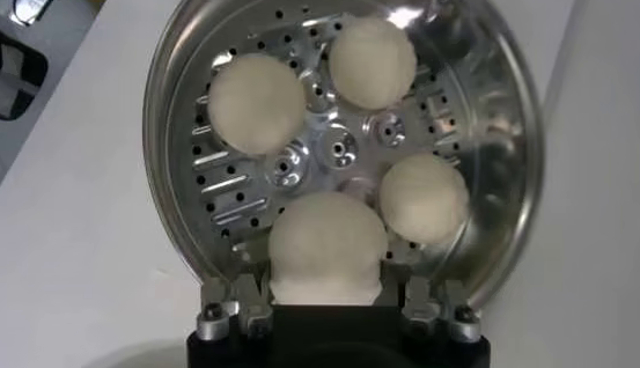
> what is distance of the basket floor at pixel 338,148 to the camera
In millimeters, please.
333
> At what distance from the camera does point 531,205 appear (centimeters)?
30.1
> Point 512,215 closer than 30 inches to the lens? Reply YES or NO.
YES
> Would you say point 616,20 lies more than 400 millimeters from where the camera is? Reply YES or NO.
YES
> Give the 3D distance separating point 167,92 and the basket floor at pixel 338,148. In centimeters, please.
14.7
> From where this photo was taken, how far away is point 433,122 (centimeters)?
36.6
